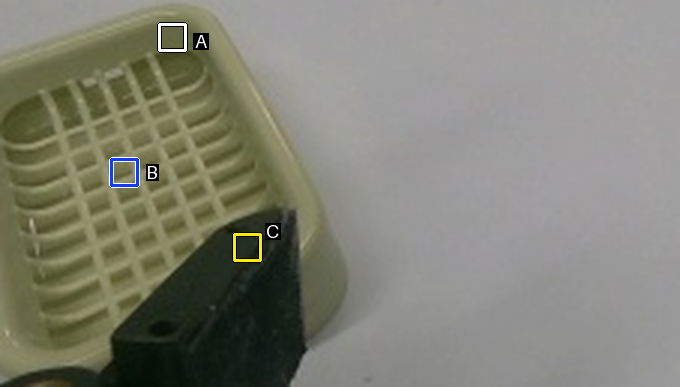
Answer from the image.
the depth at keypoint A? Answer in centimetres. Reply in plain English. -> Somewhere near 23.4 centimetres.
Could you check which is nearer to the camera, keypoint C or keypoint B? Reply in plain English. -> Keypoint C is the nearer one.
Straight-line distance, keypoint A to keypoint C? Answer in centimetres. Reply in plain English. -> About 16.3 centimetres, straight-line.
